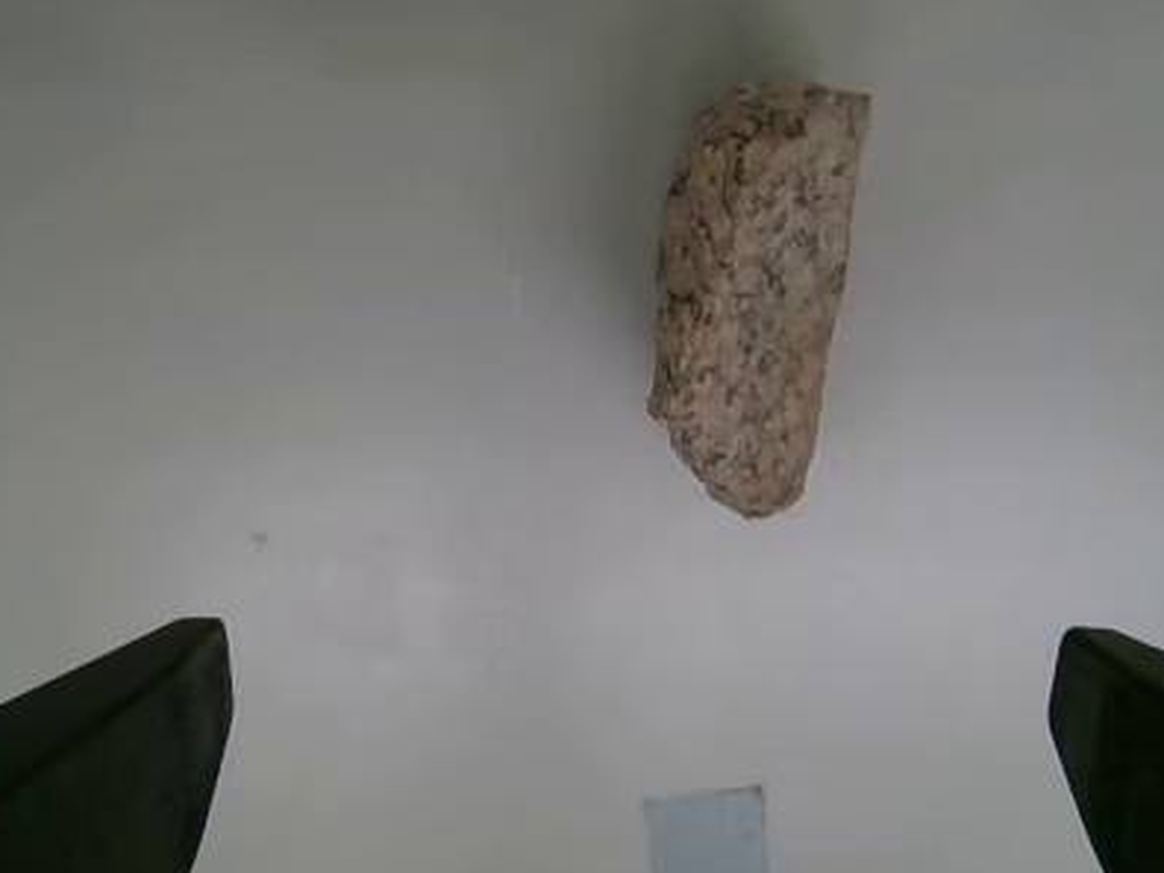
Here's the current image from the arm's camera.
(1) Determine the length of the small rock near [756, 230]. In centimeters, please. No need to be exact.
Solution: 6 centimetres
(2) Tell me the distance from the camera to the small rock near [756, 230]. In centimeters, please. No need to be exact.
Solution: 14 centimetres
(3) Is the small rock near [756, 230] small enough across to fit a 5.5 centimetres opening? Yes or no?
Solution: yes
